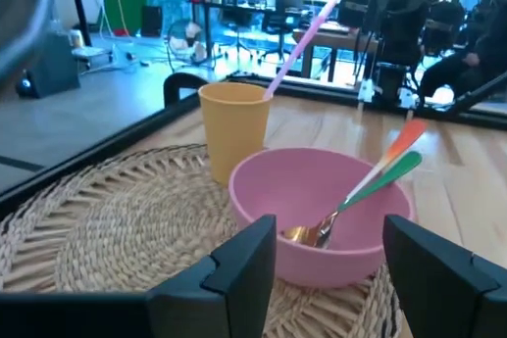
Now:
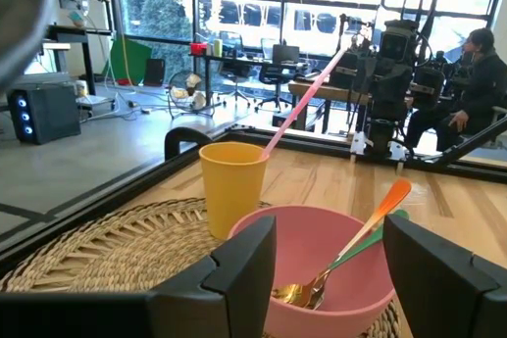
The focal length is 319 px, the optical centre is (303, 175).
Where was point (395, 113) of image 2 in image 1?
[407, 56]
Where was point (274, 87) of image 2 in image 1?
[277, 38]
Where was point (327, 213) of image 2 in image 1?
[334, 155]
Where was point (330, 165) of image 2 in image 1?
[337, 112]
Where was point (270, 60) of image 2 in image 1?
[273, 7]
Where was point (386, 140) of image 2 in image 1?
[396, 87]
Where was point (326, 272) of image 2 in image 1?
[333, 215]
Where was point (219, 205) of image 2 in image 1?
[220, 147]
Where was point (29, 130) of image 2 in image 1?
[27, 84]
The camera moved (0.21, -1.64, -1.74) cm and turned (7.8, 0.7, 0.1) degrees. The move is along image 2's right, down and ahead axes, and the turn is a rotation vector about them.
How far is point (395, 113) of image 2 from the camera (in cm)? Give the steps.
Match in image 1: (407, 56)
Lens distortion: small
Without the rotation = (407, 56) rotated by (-7.8, -0.7, -0.1) degrees = (399, 104)
Disparity in y = 104 − 113 = -9 px, too small to triangulate
Depth by eye ≈ 68.5 cm
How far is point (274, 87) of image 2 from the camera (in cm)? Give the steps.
Match in image 1: (277, 38)
Lens distortion: small
Without the rotation = (277, 38) rotated by (-7.8, -0.7, -0.1) degrees = (274, 87)
Disparity in x = 274 − 274 = 0 px, too small to triangulate
Depth by eye ≈ 446.0 cm
